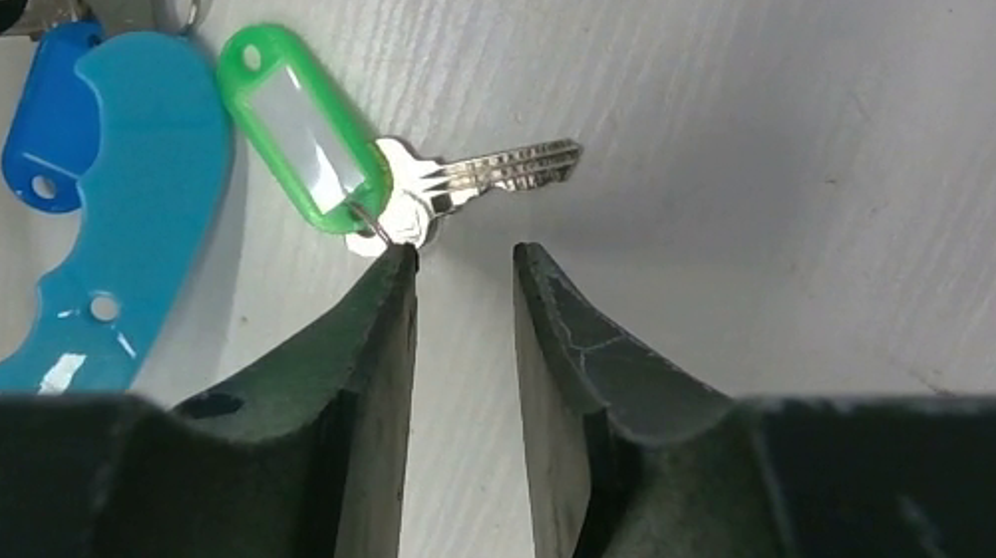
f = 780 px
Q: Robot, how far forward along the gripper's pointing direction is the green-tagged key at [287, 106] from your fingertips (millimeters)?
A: About 32 millimeters.
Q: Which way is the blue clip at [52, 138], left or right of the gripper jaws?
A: Left.
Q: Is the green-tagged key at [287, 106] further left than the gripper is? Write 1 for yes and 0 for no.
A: 1
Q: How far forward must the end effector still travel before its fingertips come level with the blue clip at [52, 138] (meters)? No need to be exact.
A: About 0.04 meters.
